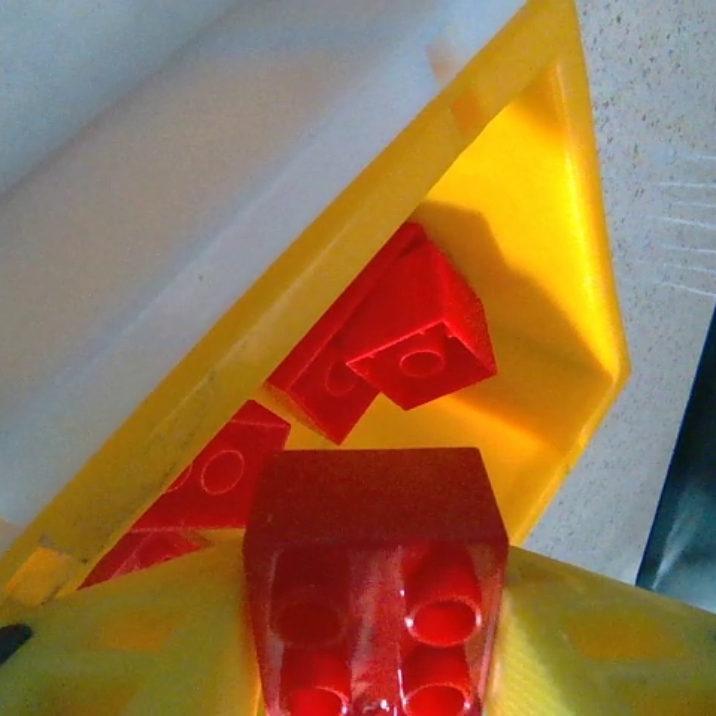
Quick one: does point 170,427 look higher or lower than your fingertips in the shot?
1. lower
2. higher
2
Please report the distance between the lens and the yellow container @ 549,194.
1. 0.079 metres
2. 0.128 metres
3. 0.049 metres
2
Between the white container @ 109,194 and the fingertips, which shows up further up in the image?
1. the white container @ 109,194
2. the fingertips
1
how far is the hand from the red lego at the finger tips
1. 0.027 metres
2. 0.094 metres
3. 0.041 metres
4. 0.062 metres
1
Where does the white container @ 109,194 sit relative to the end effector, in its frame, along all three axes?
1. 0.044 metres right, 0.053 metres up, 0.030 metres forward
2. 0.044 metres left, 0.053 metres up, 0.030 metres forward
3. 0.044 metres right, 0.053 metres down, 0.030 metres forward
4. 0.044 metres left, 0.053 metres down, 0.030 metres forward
2
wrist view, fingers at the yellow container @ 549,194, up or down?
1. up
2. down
1
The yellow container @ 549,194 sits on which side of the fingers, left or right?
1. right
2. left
1
